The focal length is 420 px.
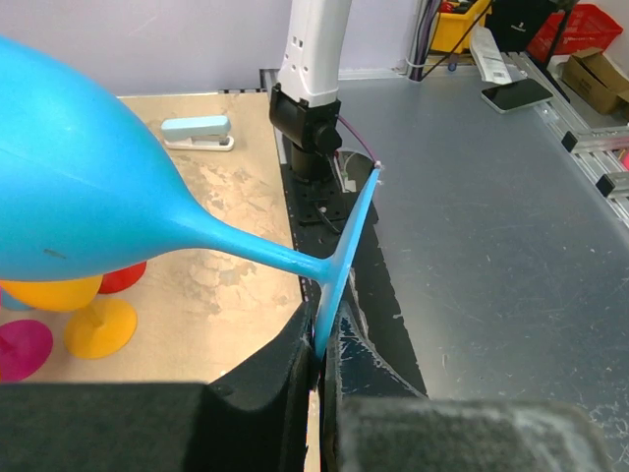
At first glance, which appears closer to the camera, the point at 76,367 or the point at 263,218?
the point at 76,367

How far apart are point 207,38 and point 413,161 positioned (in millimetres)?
425

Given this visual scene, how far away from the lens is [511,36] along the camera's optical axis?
159.9 cm

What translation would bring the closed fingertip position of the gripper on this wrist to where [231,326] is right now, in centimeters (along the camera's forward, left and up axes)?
(34.9, 9.9, -7.9)

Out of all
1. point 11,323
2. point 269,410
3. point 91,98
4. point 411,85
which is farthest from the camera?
point 411,85

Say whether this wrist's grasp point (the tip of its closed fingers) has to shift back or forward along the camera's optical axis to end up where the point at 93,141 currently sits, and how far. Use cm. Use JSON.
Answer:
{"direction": "back", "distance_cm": 2.3}

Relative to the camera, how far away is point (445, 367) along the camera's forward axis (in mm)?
463

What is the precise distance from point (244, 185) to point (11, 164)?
529mm

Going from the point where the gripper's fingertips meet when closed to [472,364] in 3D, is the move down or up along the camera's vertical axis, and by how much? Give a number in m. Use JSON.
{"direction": "down", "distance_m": 0.120}

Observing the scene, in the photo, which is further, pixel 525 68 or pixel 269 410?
pixel 525 68

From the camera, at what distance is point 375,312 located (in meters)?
0.504

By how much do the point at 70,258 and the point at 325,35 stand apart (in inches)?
15.94

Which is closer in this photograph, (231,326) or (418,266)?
(231,326)

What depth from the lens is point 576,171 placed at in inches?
27.00

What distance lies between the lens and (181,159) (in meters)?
0.670

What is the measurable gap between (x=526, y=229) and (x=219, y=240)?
0.570 meters

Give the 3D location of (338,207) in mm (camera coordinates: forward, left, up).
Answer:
(602, -36, 40)

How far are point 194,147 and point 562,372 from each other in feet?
1.971

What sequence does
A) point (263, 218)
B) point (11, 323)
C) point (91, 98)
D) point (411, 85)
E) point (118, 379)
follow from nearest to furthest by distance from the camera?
1. point (91, 98)
2. point (118, 379)
3. point (11, 323)
4. point (263, 218)
5. point (411, 85)

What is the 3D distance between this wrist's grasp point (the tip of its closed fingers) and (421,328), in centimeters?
37.4

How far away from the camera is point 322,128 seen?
1.739 ft

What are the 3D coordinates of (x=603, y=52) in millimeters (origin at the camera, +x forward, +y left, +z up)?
(2524, -1840, 1167)

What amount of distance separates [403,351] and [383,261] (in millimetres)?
127

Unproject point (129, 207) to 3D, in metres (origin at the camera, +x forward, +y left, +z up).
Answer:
(0.130, 0.055, 0.008)

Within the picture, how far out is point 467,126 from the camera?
29.44 inches

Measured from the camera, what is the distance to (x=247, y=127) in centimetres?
73.1

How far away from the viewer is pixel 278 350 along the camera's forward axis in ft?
0.325
